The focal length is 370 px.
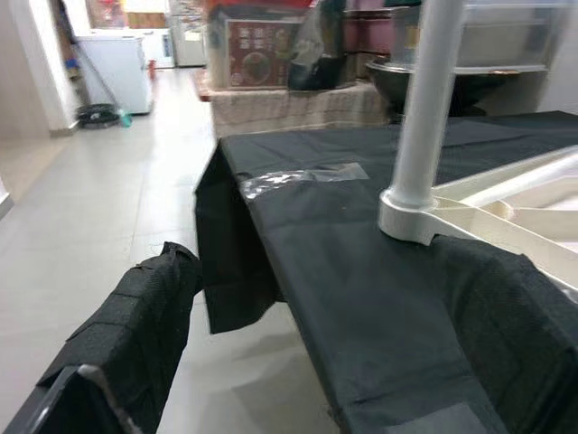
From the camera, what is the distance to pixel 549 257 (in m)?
0.31

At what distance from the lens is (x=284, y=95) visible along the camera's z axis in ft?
3.61

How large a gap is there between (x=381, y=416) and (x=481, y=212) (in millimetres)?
231

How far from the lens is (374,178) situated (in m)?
0.50

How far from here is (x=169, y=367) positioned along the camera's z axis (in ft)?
0.27

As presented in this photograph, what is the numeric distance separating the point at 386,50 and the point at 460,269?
1.14 metres

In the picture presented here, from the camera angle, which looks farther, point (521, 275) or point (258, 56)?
point (258, 56)

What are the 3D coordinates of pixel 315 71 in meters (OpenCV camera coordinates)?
(0.065, -0.425, 1.100)

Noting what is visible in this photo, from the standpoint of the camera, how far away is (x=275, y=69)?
108.9 cm

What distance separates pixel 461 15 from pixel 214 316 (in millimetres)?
760

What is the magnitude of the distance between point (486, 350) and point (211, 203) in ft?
2.30

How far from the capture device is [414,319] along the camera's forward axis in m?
0.28

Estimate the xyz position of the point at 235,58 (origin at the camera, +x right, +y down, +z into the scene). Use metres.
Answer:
(-0.168, -0.447, 1.054)

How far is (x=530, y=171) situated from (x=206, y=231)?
578 mm

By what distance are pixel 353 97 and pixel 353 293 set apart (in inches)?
37.66

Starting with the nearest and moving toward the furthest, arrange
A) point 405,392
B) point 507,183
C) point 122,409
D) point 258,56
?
point 122,409
point 405,392
point 507,183
point 258,56

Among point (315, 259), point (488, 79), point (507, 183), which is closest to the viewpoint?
point (315, 259)

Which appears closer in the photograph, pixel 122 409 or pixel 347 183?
pixel 122 409

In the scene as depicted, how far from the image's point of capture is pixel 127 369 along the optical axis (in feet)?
0.21

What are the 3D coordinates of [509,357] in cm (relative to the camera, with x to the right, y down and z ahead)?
(4.2, 2.8, 7.2)

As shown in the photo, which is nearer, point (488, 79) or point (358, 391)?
point (358, 391)

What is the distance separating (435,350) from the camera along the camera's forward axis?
0.26m

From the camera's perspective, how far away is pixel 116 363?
0.06 m
